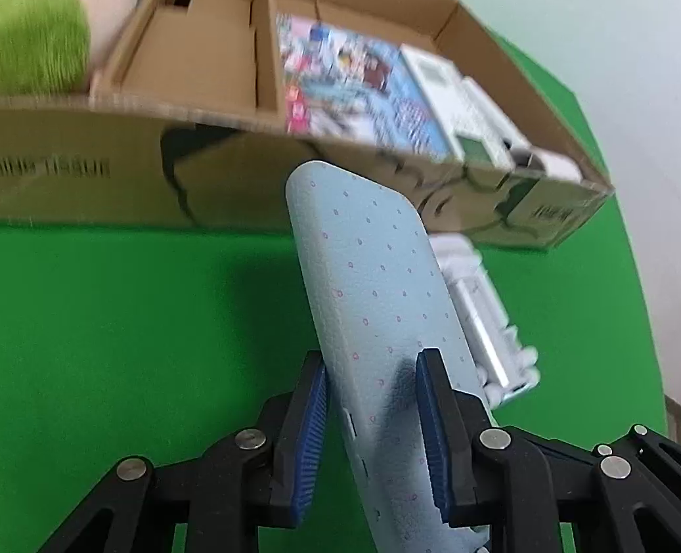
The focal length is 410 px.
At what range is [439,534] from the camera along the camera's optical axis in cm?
10.5

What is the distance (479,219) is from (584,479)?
22.6 centimetres

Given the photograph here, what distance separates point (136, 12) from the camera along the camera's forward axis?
0.170m

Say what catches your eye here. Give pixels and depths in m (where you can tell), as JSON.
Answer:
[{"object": "pale blue phone case", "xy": [374, 299], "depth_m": 0.138}, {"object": "green cloth", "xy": [45, 326], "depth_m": 0.156}, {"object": "colourful book", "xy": [354, 89], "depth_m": 0.269}, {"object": "long cardboard box", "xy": [125, 175], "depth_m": 0.167}, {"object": "cardboard insert", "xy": [203, 43], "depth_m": 0.214}, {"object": "striped plush toy", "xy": [45, 18]}]

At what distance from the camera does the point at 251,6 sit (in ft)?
0.906

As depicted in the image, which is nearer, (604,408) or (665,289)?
(604,408)

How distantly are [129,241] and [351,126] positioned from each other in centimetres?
14.9

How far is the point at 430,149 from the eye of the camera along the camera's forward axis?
0.267 m

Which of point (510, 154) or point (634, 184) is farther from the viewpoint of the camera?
point (634, 184)

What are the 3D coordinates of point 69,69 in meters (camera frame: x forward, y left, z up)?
(0.134, 0.124, 0.089)

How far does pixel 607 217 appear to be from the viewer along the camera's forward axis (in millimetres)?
468

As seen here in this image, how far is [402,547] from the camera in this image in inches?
3.92

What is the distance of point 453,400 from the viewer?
9.3 centimetres

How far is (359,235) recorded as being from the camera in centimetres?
15.0

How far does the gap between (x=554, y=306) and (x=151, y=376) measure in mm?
304

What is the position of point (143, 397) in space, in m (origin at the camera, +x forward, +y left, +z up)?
(0.163, 0.090, -0.055)

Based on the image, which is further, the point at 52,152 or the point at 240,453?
the point at 52,152

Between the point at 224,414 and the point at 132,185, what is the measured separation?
116mm
